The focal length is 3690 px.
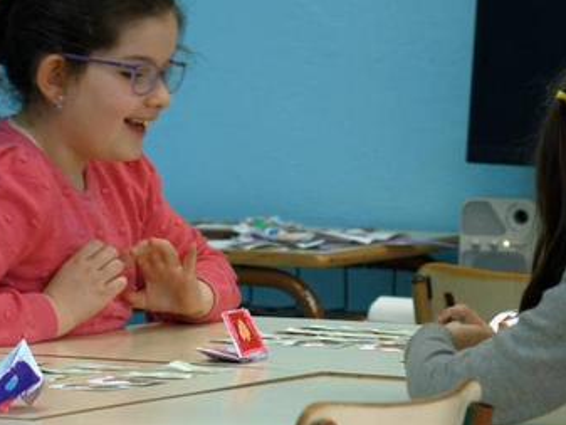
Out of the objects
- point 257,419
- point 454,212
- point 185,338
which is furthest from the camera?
point 454,212

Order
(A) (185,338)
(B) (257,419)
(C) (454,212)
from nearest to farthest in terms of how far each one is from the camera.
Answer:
(B) (257,419)
(A) (185,338)
(C) (454,212)

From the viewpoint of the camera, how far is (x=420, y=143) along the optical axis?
9.29 metres

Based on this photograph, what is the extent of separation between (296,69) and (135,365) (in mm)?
4517

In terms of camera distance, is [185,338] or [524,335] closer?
[524,335]

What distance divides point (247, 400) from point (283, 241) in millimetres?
4065

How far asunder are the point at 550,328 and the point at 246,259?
4.05 m

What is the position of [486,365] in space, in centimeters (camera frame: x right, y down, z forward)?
(23, 17, 421)

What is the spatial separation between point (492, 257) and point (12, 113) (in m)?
2.71

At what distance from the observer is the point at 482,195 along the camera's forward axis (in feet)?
30.2

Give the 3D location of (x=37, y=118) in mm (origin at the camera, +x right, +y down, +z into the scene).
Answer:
(-390, -150, 5869)

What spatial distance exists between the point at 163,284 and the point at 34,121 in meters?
0.33

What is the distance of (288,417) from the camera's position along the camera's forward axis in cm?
416

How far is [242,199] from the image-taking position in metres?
9.59

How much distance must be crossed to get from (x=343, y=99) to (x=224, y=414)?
17.3 feet

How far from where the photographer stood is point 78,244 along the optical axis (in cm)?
584

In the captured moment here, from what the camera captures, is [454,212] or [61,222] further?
[454,212]

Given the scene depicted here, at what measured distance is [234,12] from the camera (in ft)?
31.4

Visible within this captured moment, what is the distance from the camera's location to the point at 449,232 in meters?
9.22

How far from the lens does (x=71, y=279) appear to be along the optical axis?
18.3 feet

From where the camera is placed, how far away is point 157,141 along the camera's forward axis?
971 centimetres

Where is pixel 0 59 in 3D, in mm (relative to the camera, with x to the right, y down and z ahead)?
(-457, -247, 5974)

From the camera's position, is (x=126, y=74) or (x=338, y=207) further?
(x=338, y=207)
